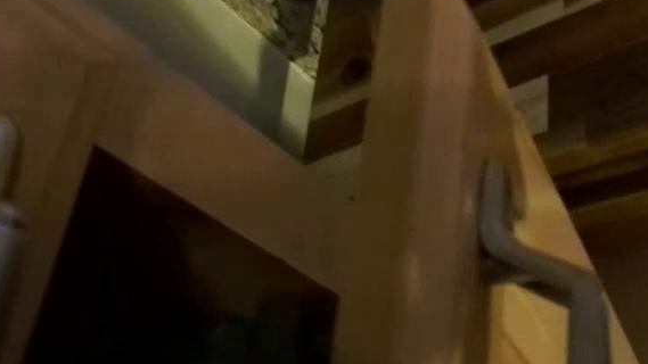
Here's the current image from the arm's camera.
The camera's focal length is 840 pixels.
Question: between the spot at (212, 207) and the spot at (357, 82) which is further from camera
Answer: The spot at (357, 82)

Question: What distance separates the spot at (183, 180) from the camera (mm)? No need to be exact. Say it as you would aloud.
Answer: Two hundred fifty-four millimetres

Question: Depth of the spot at (24, 97) from the viewer (mm)? No need to be exact. Say it as you would aloud.
Answer: Two hundred five millimetres

Question: Where along the depth axis is the spot at (261, 85), counting from the camera (mm)? No need to be exact. Say it as you would aloud.
Answer: Seven hundred ninety-one millimetres

Question: dist the spot at (346, 159) to the spot at (357, 82) (mm)? No need to be exact. Say it as you would aloud.
Answer: Seventy-eight millimetres

Question: Distance between the spot at (212, 207) and the spot at (261, 85) please
I need it in mm. No need to be exact. Say it as you would aloud.
Answer: Five hundred thirty-eight millimetres

Question: From this vantage point, how far off is the spot at (262, 52) (mm)? No need to be exact. Say it as you would aloud.
Answer: Eight hundred four millimetres

